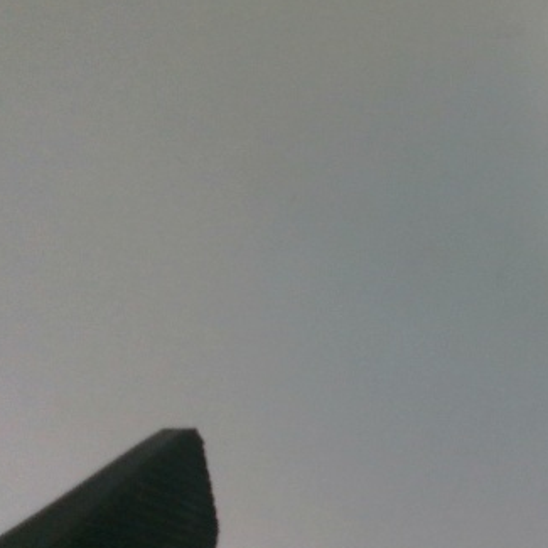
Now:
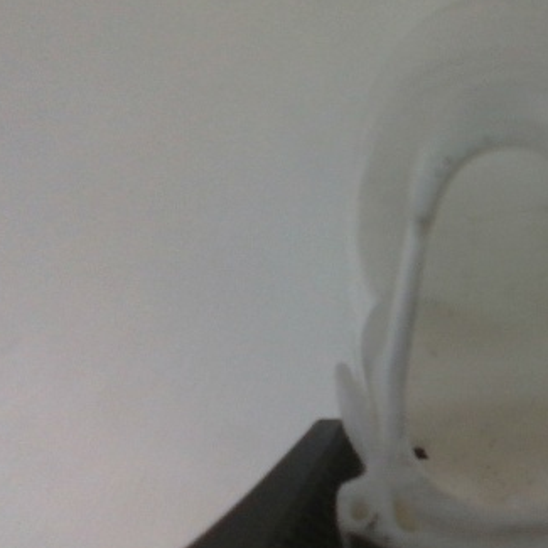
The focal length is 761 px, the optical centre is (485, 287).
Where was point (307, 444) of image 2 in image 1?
on the gripper
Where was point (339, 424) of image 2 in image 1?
on the gripper
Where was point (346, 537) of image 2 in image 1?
on the gripper
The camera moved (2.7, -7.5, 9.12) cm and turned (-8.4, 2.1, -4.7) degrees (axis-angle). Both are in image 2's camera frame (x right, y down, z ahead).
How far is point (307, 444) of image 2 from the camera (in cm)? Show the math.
Match in image 1: it moves with the camera, so can't triangulate
Estimated depth ≈ 10.5 cm
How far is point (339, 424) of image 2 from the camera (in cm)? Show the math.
Match in image 1: it moves with the camera, so can't triangulate
Estimated depth ≈ 11.3 cm
